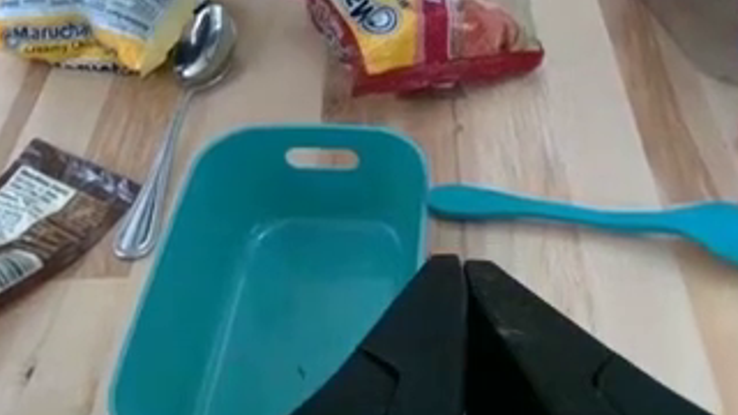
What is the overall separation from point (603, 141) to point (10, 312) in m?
0.31

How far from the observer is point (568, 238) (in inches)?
14.22

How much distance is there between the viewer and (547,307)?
0.282 ft

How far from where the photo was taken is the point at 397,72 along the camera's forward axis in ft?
1.32

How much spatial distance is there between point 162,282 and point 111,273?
3.40 inches

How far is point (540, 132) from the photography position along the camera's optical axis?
0.41 m

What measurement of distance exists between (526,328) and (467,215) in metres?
0.29

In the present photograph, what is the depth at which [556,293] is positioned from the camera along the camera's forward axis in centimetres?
34.2

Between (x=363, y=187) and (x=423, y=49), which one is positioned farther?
(x=423, y=49)

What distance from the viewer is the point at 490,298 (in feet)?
0.29

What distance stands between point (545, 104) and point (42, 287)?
0.28 meters

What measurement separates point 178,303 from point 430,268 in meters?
0.23

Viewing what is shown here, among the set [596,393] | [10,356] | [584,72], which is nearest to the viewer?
[596,393]

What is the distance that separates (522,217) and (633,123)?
92 mm

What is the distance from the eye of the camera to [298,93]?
44.6cm

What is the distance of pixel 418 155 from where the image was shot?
32.4 cm

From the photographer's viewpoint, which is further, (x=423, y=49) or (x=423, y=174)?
(x=423, y=49)

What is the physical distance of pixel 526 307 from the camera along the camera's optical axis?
0.280 feet

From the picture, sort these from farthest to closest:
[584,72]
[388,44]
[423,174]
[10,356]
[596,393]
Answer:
[584,72]
[388,44]
[10,356]
[423,174]
[596,393]

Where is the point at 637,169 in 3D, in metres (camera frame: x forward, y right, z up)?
(0.384, 0.140, 0.020)

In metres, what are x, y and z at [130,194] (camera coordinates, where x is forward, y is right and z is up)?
(0.403, -0.127, 0.007)

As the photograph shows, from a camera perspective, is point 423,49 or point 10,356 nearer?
point 10,356

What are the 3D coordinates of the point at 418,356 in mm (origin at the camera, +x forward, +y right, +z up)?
(73, 5, -14)
